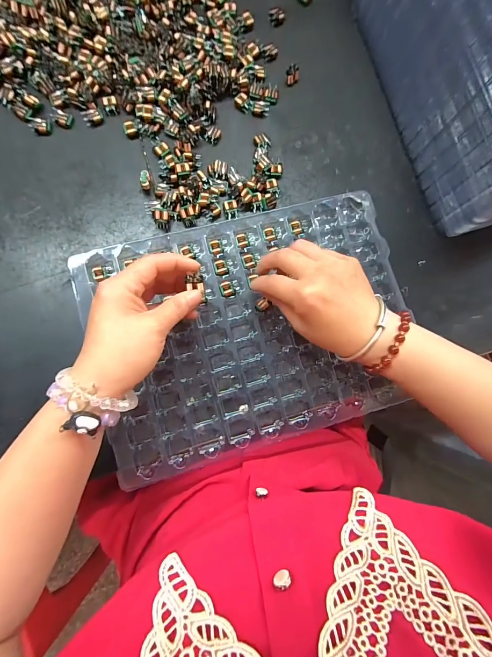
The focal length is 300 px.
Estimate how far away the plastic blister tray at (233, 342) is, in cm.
32.0
